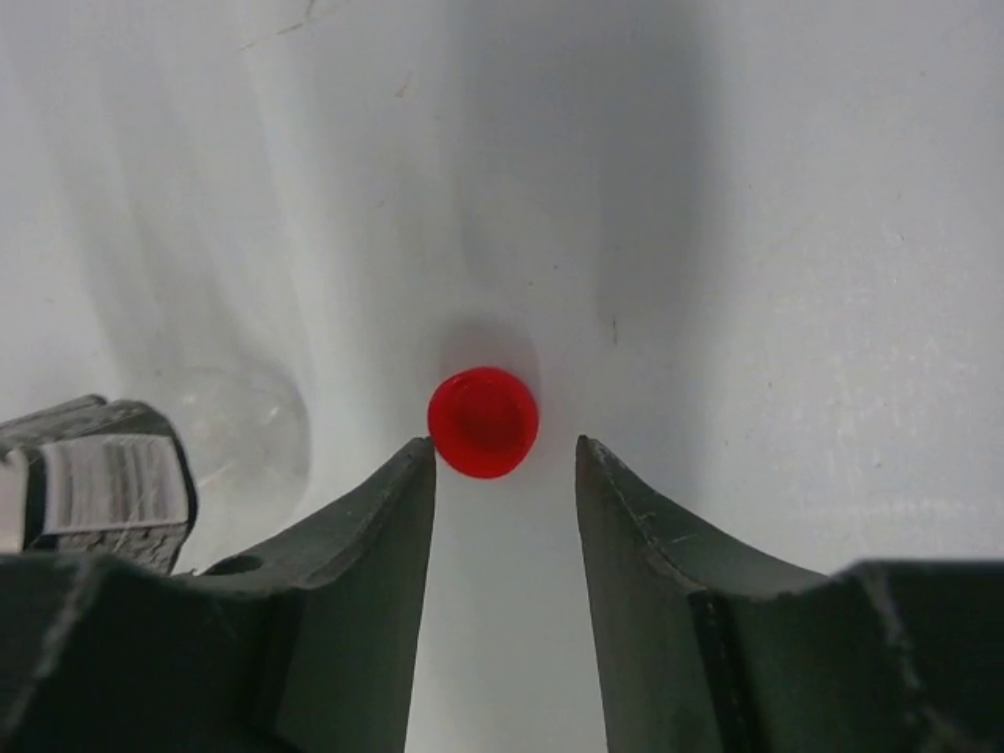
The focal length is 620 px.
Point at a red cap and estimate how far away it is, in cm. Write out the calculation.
Pixel: (482, 411)
Opposite edges: (483, 367), (483, 477)
Apparent size = 477 - 367 = 110 px
Physical size ≈ 3.4 cm
Distance from the camera = focal length · physical size / apparent size = 620 · 3.4 / 110 = 19.2 cm
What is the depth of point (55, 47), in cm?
21.6
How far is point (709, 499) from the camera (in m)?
0.17
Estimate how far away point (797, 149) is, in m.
0.14
